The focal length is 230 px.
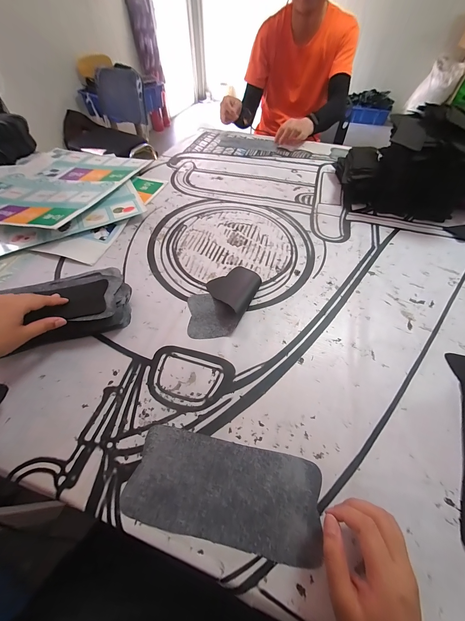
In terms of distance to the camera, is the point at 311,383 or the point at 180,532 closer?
the point at 180,532

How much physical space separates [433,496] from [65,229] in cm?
80.2

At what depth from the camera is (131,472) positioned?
0.966ft

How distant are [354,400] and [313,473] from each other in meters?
0.120

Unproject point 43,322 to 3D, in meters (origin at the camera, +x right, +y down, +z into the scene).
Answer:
(-0.274, 0.017, 0.339)

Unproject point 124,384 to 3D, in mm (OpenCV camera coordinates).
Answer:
(-166, 114, 358)

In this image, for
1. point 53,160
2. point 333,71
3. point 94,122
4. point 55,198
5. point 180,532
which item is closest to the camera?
point 180,532

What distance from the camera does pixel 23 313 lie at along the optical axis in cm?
31.7

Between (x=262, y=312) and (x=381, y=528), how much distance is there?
30.8cm

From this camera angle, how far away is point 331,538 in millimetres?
219

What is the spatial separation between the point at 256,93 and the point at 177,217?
0.997 meters

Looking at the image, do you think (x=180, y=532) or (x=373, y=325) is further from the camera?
(x=373, y=325)

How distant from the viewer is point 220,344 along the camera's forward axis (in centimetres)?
39.6

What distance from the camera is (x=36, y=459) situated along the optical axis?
30.1cm

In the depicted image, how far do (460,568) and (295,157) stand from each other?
1020mm

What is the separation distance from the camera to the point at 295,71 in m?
1.038

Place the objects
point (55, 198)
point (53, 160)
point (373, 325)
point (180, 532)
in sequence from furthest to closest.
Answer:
1. point (53, 160)
2. point (55, 198)
3. point (373, 325)
4. point (180, 532)

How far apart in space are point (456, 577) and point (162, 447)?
0.345 metres

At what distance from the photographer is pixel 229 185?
71.5cm

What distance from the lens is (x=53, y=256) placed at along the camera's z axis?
1.721ft

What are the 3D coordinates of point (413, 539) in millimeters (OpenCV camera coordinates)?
(202, 255, 260)

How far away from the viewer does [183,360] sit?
38.0 cm

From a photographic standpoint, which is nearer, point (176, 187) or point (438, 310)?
point (438, 310)
